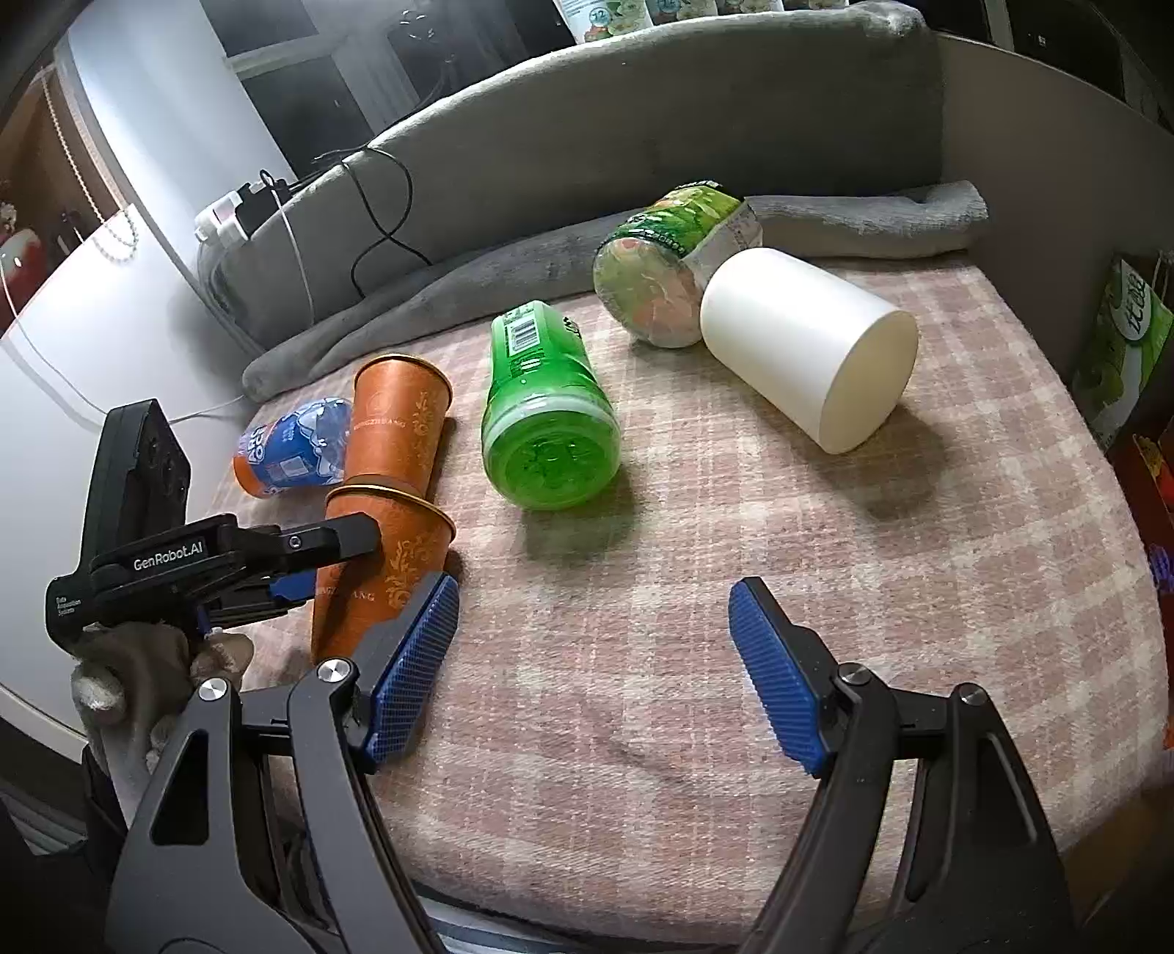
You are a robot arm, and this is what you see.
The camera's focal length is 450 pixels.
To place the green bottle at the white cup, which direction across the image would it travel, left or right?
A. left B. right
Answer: B
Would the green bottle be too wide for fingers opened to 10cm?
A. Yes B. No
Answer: B
